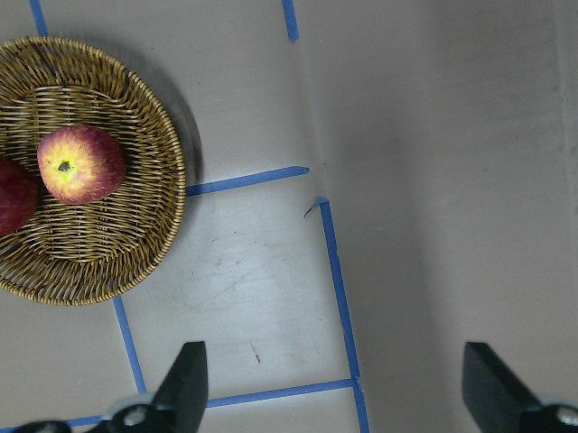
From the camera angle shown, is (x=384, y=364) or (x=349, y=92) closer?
(x=349, y=92)

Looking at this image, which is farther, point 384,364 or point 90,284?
point 384,364

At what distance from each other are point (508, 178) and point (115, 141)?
1.246 feet

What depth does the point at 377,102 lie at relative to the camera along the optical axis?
0.400m

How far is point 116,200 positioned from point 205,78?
15.1 cm

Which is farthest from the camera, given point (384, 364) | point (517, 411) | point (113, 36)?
point (384, 364)

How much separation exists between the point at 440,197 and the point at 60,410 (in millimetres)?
480

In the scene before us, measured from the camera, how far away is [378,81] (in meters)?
0.397

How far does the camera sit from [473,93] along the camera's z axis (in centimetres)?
39.5

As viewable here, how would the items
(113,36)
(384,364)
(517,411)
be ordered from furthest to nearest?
(384,364), (113,36), (517,411)

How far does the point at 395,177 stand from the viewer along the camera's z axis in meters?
0.412

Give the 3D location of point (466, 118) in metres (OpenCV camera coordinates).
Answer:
(0.166, -0.093, 0.399)

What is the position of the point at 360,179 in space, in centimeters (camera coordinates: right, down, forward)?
(6.7, -3.5, 41.3)

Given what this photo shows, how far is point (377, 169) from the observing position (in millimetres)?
411

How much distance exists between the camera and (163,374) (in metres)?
0.461

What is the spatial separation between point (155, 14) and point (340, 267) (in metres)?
0.304

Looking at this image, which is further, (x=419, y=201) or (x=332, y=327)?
(x=332, y=327)

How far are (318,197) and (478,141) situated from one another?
16.3cm

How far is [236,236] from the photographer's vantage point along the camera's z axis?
1.408 feet

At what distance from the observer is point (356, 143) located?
40.8cm

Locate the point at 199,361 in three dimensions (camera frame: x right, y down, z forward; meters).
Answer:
(-0.031, 0.048, 0.137)

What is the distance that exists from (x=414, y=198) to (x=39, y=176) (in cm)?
37.7

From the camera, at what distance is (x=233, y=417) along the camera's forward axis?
1.529 ft
